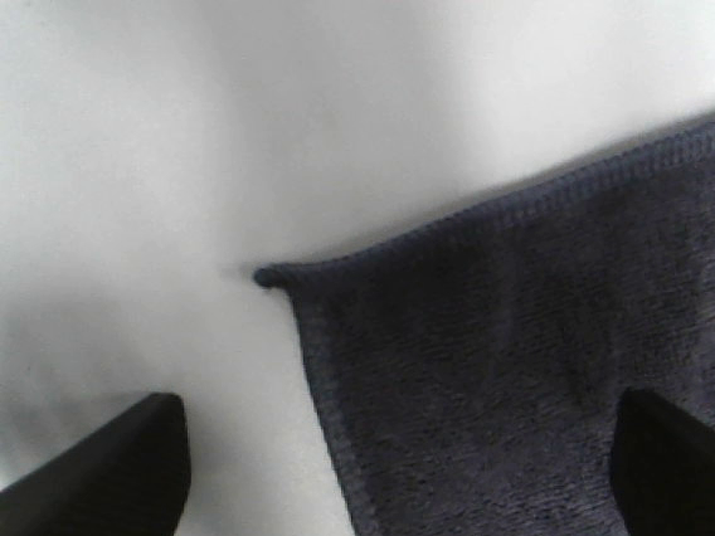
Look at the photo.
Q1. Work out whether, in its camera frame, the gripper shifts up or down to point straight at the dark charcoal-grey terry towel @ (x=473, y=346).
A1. Up.

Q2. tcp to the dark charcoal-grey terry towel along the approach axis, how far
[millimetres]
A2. 13 millimetres.

